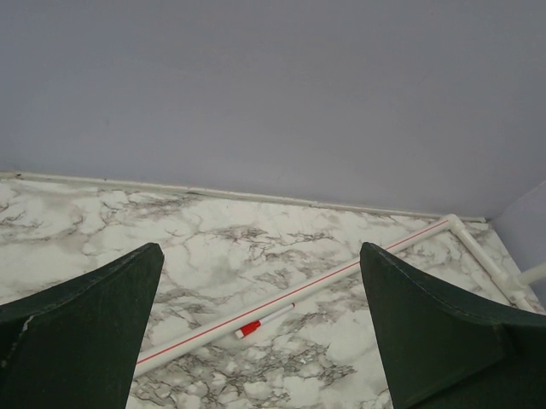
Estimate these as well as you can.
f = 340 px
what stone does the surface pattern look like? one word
Marble
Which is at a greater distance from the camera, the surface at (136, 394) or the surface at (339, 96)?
surface at (339, 96)
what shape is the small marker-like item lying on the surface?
thin and cylindrical
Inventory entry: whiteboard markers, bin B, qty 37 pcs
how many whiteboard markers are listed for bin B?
37 pcs
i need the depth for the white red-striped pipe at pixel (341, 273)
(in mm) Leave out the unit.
613
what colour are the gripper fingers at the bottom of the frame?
black
